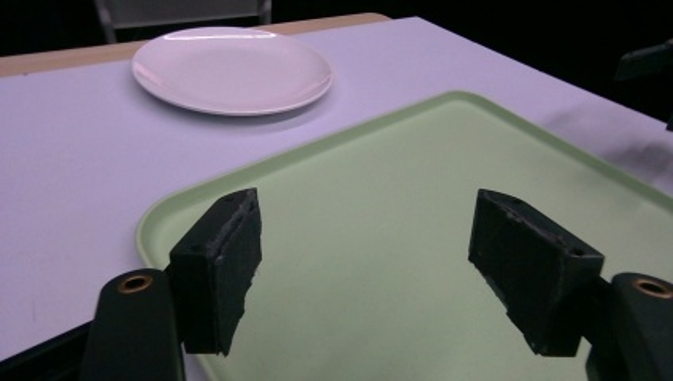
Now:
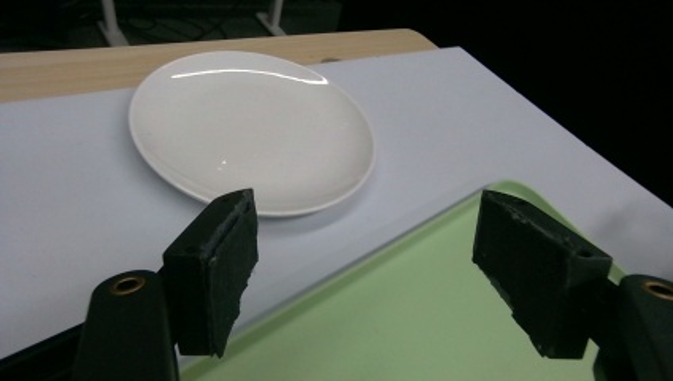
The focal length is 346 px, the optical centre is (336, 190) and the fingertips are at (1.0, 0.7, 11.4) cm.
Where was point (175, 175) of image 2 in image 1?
[172, 96]
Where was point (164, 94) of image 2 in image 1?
[159, 54]
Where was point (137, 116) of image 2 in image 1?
[139, 69]
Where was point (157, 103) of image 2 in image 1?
[154, 60]
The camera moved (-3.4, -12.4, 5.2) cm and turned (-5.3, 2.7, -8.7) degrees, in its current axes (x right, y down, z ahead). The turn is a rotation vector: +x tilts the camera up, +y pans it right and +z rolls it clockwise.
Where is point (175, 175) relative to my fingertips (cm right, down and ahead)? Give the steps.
Same point in image 1: (172, 96)
Lens distortion: small
Corrected for the turn = (172, 96) rotated by (5.3, -2.7, 8.7) degrees = (165, 31)
Shift in y = 31 − 175 = -144 px
Pixels from centre = 31 − 190 = -159 px
Depth = (focal length × move down − pixels from centre × move ahead) / shift = (346 × (-12.4) − (-159) × 5.2) / (-144) = (-4290.4 − (-826.8)) / (-144) = -3463.6 / (-144) = 24.1 cm
Right of the camera = (x − centre x) × depth / focal length = (175 − 336) × 24.1 / 346 = -11.2 cm
Down from the camera = (y − centre y) × depth / focal length = (175 − 190) × 24.1 / 346 = -1.0 cm
Offset = (right, down, depth) − fingertips = (-11.2, -1.0, 24.1) − (1.0, 0.7, 11.4) = (-12.2, -1.7, 12.7) cm
If I closed now, would that point be between the fingertips? no
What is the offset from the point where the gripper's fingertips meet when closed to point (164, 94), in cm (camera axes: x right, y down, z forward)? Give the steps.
Same point in image 1: (159, 54)
Lens distortion: small
Corrected for the turn = (159, 54) rotated by (5.3, -2.7, 8.7) degrees = (156, -17)
Shift in y = -17 − 94 = -111 px
Pixels from centre = -17 − 190 = -207 px
Depth = (focal length × move down − pixels from centre × move ahead) / shift = (346 × (-12.4) − (-207) × 5.2) / (-111) = (-4290.4 − (-1076.4)) / (-111) = -3214 / (-111) = 29.0 cm
Right of the camera ≈ -14.6 cm
Down from the camera ≈ -8.1 cm
Offset = (right, down, depth) − fingertips = (-14.6, -8.1, 29.0) − (1.0, 0.7, 11.4) = (-15.6, -8.8, 17.6) cm
If I closed now, would that point be between the fingertips? no
